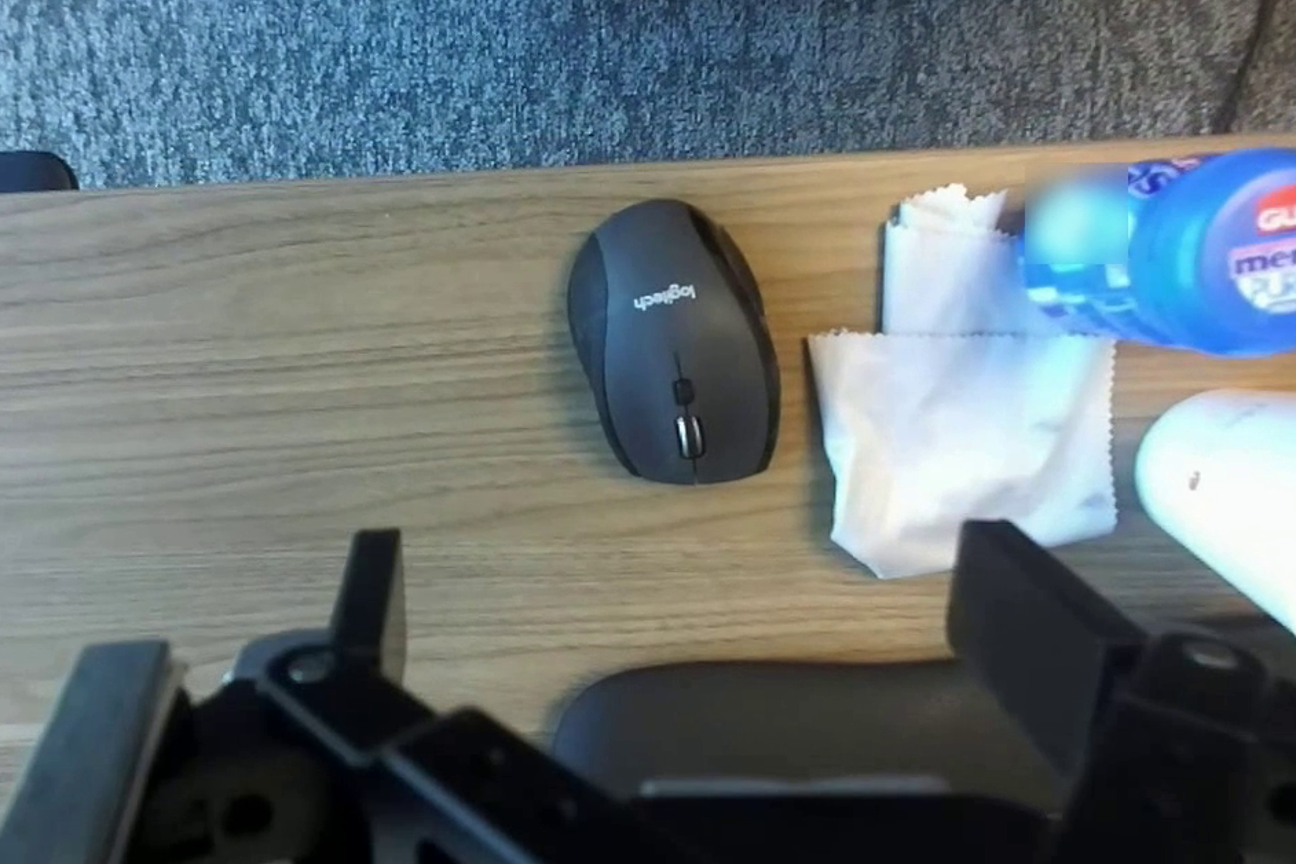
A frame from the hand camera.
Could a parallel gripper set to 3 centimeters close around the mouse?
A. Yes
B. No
B. No

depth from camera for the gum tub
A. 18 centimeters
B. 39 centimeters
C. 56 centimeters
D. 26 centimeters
D. 26 centimeters

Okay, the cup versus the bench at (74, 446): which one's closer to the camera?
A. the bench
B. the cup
B. the cup

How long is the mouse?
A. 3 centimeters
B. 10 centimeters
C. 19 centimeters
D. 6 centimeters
B. 10 centimeters

